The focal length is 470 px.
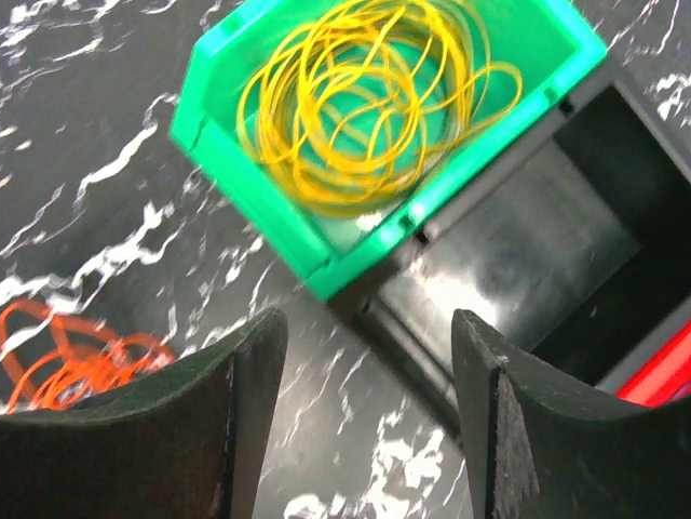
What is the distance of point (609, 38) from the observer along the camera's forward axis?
0.282 meters

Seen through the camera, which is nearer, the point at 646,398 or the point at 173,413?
the point at 173,413

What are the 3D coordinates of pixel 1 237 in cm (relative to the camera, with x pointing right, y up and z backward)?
(-19.6, 1.3, -28.7)

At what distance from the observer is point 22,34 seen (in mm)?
286

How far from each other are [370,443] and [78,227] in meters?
0.215

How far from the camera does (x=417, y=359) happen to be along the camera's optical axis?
239 mm

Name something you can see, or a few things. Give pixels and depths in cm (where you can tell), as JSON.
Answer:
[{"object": "black bin", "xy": [537, 249], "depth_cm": 28.0}, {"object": "green bin", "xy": [257, 44], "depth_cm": 22.2}, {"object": "yellow cables", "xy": [364, 103]}]

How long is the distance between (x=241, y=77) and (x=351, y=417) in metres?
0.200

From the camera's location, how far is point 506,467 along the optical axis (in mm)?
78

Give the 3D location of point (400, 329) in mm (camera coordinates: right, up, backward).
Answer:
(29, -36, -240)

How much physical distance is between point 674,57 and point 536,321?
0.193 metres

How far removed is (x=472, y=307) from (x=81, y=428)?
254mm

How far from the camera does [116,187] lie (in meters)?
0.286

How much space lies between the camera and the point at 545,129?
20.6cm

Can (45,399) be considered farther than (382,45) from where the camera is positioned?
Yes

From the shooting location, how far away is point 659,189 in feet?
0.747

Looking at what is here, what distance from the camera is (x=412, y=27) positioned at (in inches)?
10.39

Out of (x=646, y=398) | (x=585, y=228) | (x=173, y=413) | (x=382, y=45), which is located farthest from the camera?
(x=585, y=228)
